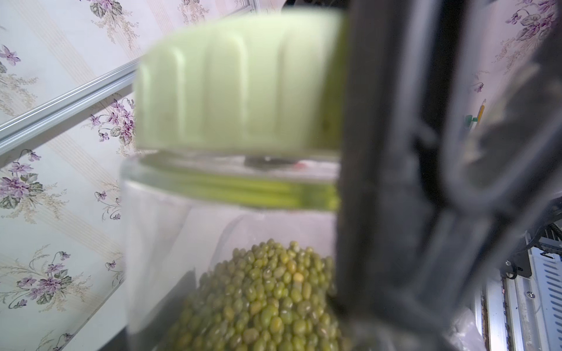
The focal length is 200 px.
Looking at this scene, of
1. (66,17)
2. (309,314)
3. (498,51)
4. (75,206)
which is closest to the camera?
(309,314)

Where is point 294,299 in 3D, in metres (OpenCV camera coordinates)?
(0.007, 0.045, 0.075)

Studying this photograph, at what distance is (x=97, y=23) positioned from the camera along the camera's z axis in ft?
1.358

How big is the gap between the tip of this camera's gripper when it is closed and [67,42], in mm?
580

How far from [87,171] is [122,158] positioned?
0.070 meters

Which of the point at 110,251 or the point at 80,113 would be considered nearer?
the point at 80,113

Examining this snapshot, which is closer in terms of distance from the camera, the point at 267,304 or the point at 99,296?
the point at 267,304

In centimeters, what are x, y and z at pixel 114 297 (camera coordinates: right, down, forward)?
(-41.2, 29.6, 49.9)

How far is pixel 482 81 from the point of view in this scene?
1.746ft

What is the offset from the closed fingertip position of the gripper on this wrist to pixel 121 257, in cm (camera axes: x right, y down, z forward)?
(-42.6, 16.6, 44.1)

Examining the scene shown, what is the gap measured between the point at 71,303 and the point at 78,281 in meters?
0.048

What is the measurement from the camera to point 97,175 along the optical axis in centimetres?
46.4

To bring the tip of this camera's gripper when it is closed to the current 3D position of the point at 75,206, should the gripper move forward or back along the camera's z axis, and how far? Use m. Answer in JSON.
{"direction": "forward", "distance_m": 0.346}

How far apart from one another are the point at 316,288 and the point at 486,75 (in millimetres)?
753

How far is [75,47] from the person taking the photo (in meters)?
0.395

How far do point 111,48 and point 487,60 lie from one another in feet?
2.993

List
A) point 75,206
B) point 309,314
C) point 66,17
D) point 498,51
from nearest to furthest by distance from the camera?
point 309,314 → point 66,17 → point 75,206 → point 498,51

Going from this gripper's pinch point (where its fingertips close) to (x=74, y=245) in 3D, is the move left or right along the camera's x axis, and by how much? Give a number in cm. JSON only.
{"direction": "left", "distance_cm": 46.6}

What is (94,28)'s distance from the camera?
1.353 ft

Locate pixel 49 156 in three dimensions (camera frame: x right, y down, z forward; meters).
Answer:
(-0.457, -0.031, 0.395)

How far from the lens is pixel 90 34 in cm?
40.9

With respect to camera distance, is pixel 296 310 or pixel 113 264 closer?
pixel 296 310

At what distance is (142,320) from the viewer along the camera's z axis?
0.198 feet

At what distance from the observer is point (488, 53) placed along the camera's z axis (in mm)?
496

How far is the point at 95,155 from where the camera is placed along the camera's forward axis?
454 mm

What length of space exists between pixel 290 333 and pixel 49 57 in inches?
23.11

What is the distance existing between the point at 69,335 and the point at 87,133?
456 millimetres
